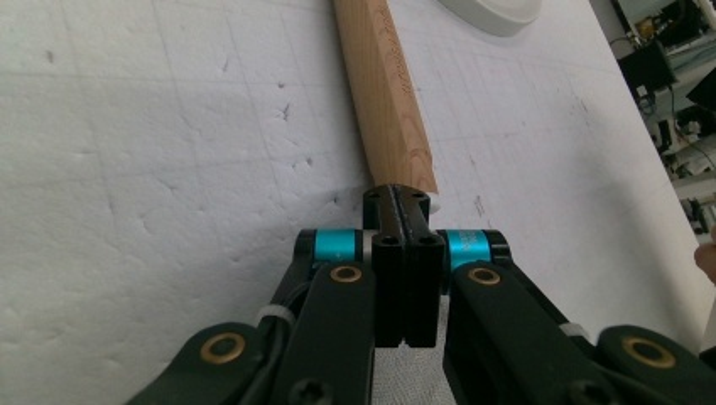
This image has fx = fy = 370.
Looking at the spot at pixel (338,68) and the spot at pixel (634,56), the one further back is the spot at pixel (634,56).
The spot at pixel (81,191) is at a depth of 0.075 metres.
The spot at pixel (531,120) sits 0.222 metres from the camera.
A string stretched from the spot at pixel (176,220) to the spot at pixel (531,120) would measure 0.209 metres.
